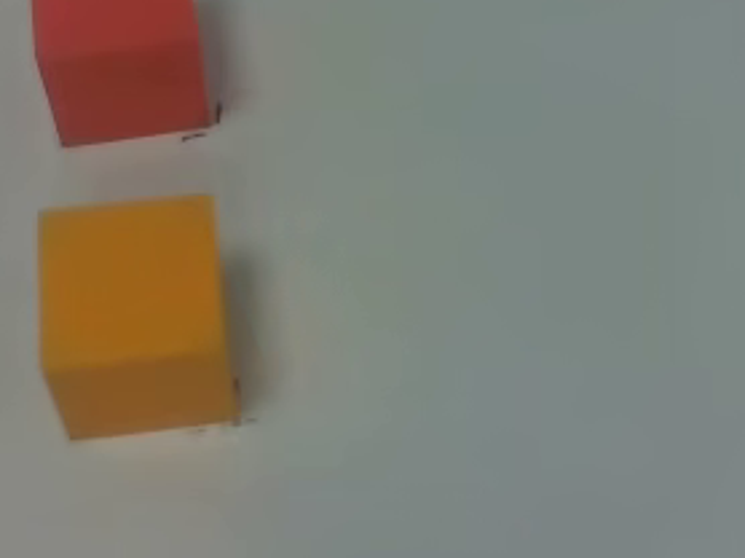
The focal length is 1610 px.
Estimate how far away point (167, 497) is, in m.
0.371
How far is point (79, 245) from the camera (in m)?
0.363
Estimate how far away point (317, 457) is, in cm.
37.6
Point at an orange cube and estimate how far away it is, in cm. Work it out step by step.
Pixel: (135, 312)
Edge pixels: (119, 206), (145, 430)
Size in pixels = √((145 − 119)² + (430 − 206)²) = 226 px
Physical size ≈ 5.2 cm
Distance = focal length × physical size / size in pixels = 1610 × 5.2 / 226 = 37.0 cm
